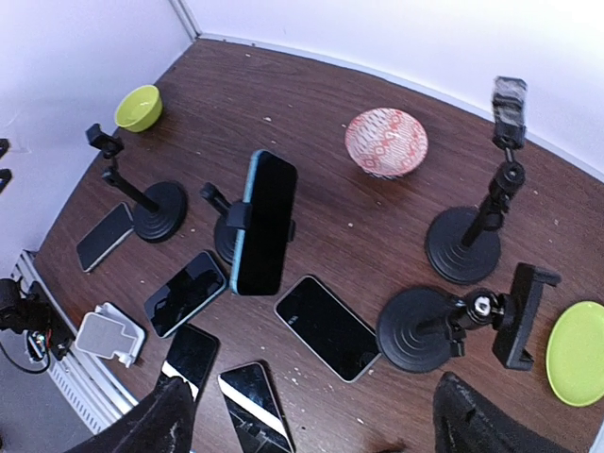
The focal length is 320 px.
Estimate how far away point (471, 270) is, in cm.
38.7
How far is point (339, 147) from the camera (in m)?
0.51
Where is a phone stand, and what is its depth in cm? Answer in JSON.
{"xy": [160, 209], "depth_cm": 50.8}
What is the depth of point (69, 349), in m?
0.46
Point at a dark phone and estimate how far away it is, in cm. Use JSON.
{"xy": [260, 245], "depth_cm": 32.0}
